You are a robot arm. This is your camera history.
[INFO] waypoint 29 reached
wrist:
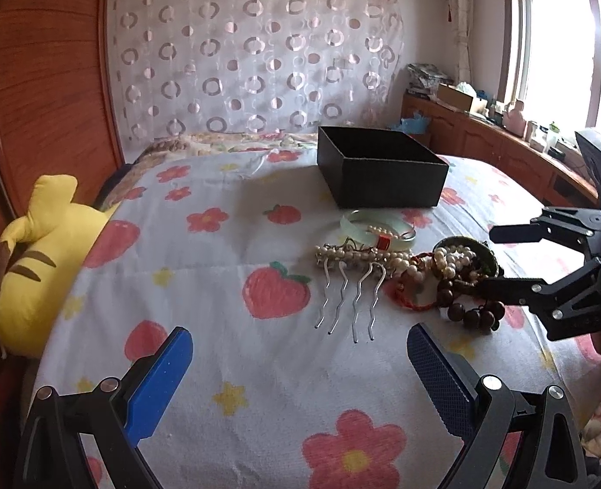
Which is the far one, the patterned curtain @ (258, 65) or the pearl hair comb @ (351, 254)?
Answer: the patterned curtain
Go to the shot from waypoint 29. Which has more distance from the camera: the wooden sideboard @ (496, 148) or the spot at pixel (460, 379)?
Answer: the wooden sideboard @ (496, 148)
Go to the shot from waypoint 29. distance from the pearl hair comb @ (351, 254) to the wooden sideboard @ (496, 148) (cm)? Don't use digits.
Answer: one hundred sixty centimetres
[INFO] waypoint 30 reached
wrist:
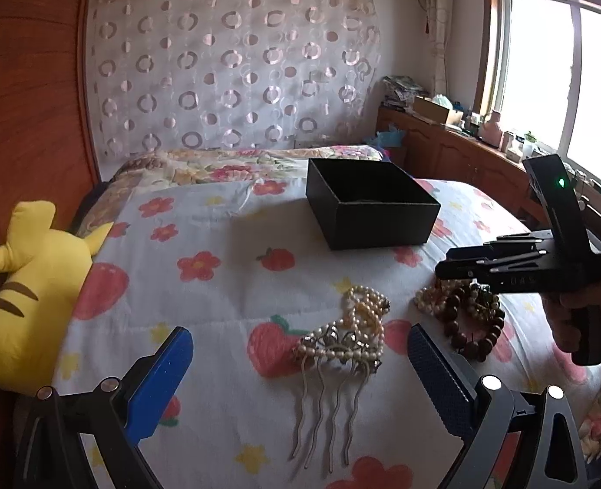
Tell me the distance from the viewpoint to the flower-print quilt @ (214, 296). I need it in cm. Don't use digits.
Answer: twenty-two centimetres
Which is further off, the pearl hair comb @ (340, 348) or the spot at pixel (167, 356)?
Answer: the pearl hair comb @ (340, 348)
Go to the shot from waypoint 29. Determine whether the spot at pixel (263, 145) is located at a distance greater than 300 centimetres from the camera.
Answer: no
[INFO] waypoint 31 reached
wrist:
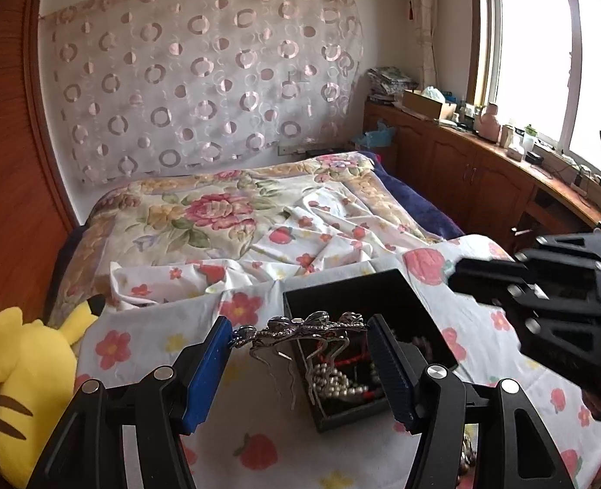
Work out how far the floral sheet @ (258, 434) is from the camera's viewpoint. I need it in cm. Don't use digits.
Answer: nineteen centimetres
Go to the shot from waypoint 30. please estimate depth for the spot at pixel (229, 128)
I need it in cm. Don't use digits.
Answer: one hundred eighty-eight centimetres
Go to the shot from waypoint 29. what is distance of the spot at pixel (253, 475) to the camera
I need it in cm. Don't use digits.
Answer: nine centimetres
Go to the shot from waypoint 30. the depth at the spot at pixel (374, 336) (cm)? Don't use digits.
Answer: nineteen centimetres
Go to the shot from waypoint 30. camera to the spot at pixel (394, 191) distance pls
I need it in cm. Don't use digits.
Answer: thirty-six centimetres
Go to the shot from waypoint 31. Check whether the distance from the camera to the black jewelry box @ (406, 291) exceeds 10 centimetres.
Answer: yes
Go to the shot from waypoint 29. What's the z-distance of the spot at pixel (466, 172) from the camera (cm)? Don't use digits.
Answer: forty centimetres
